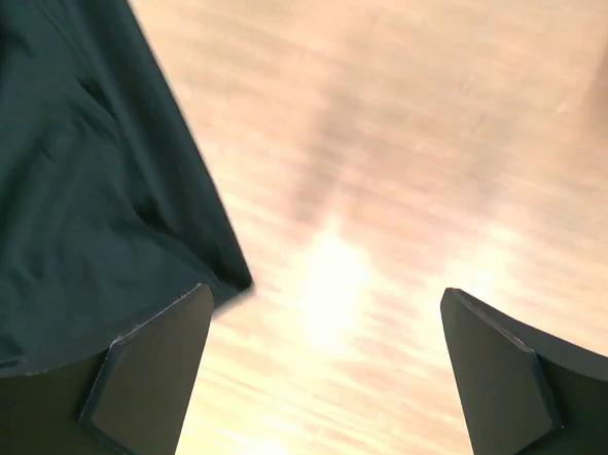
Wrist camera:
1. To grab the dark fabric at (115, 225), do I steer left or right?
left
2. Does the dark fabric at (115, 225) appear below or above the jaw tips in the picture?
above
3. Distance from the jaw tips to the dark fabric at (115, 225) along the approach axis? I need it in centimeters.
about 15.4 cm
